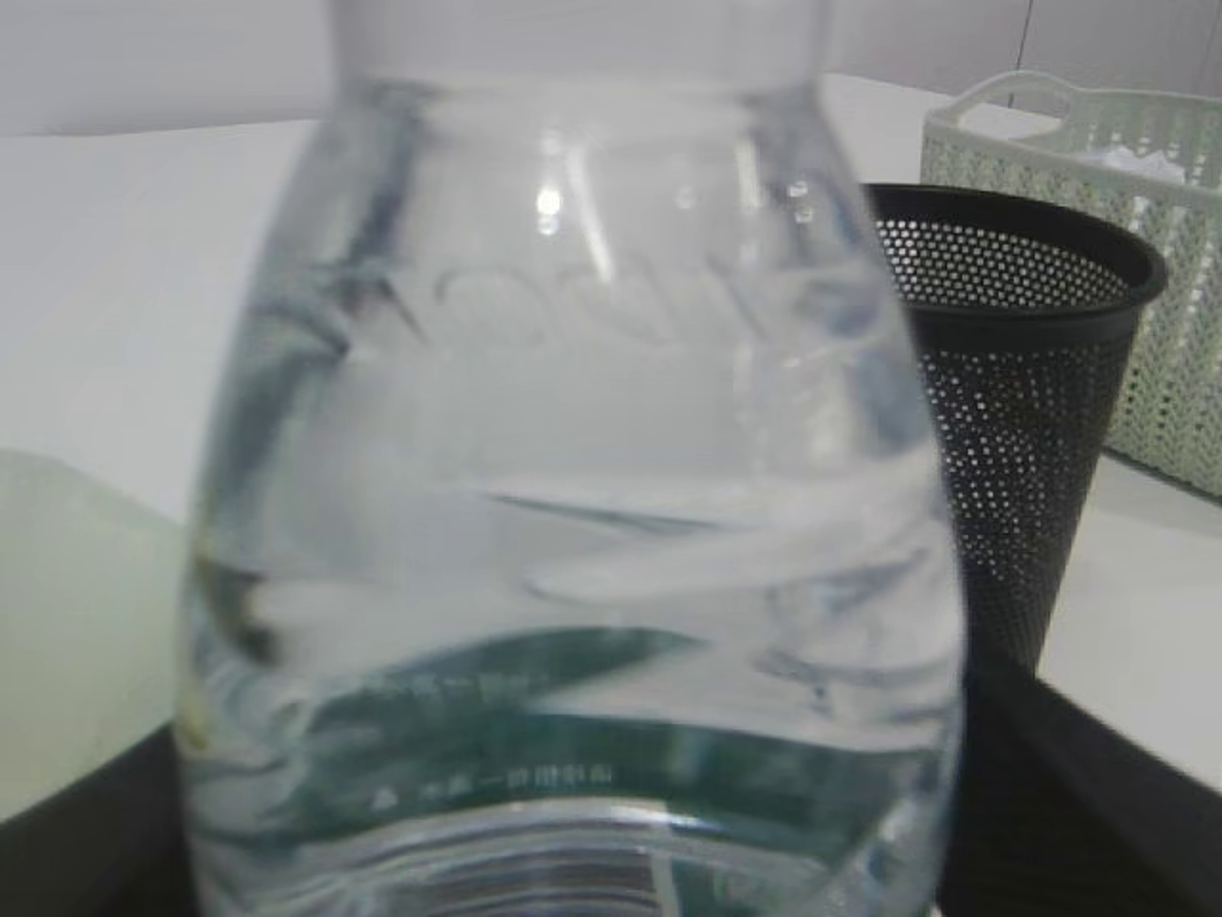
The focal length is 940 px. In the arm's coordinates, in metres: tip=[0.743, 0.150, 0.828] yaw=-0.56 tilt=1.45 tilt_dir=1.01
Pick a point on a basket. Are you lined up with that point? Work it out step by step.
Basket: at (1169, 405)
Where the gripper would land if lowered straight down: below the picture
Offset right in the picture ≈ 0.174 m
Offset up in the picture ≈ 0.176 m
Picture right, in the arm's axes = (cos(yaw), sin(yaw)) = (cos(-0.56), sin(-0.56)) = (0.847, -0.531)
Picture up, in the arm's axes = (-sin(yaw), cos(yaw)) = (0.531, 0.847)
Move = offset right × picture right + offset up × picture up = 0.174 × (0.847, -0.531) + 0.176 × (0.531, 0.847) = (0.241, 0.057) m
Target = tip + move = (0.743, 0.150) + (0.241, 0.057) = (0.984, 0.207) m
Distance to move = √(0.241² + 0.057²) = 0.248 m
Lined up (within 0.02 m)? 0.248 ≥ 0.02, so no
